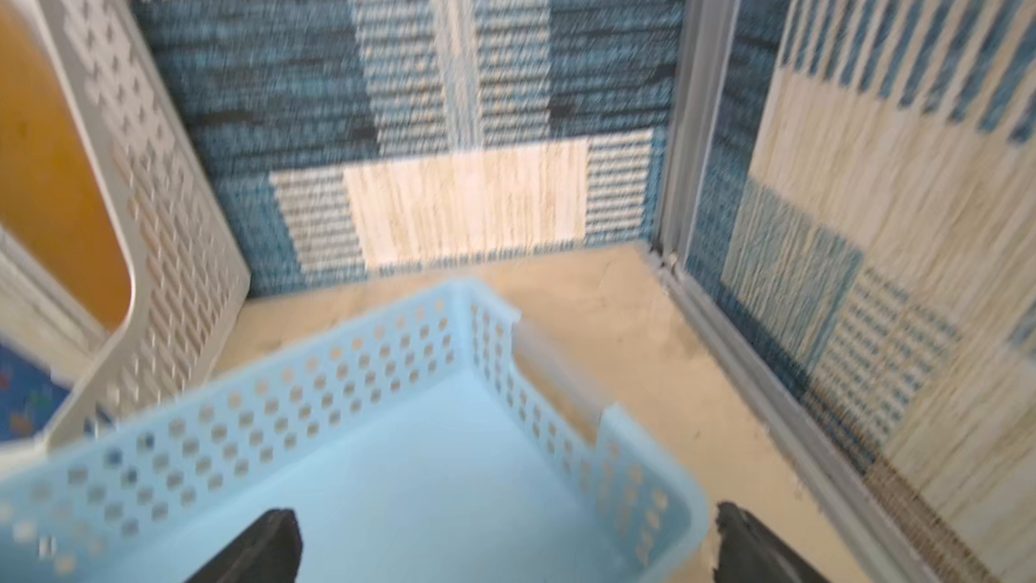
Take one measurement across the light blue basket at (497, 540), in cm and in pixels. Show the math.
Actual size: about 33.5 cm
Edges: (4, 481), (693, 481)
Size in the image = 693 - 4 = 689 px
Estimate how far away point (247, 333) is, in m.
0.418
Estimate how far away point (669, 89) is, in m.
0.456
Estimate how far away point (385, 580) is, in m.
0.248
